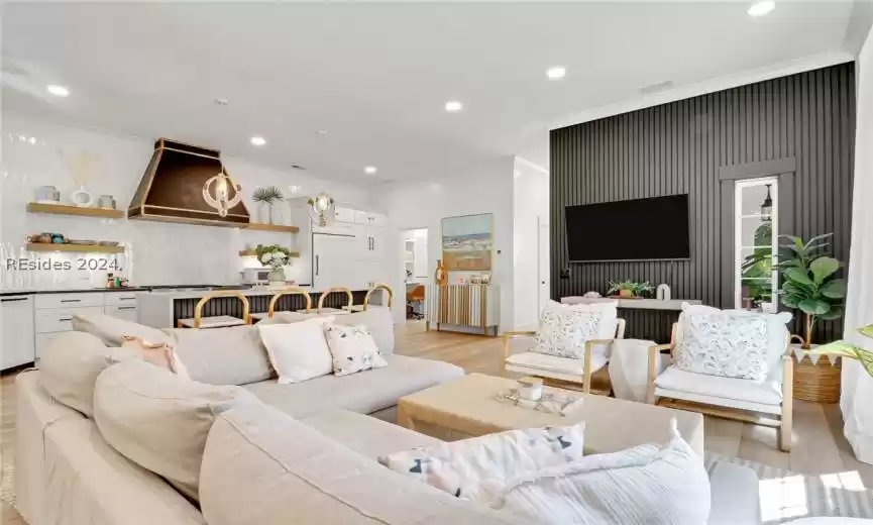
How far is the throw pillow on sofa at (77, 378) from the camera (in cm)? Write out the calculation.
Endpoints: (98, 337), (54, 399)
True size ≈ 25.7 cm
Apparent size = √((98 - 54)² + (399 - 337)²) = 76 px
Focal length ≈ 440 px
Distance from the camera = focal length · true size / apparent size = 440 · 25.7 / 76 = 148.8 cm
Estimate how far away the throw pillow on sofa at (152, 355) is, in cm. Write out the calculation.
Endpoints: (121, 345), (189, 375)
True size ≈ 32.3 cm
Apparent size = √((189 - 121)² + (375 - 345)²) = 74 px
Distance from the camera = focal length · true size / apparent size = 440 · 32.3 / 74 = 192.1 cm
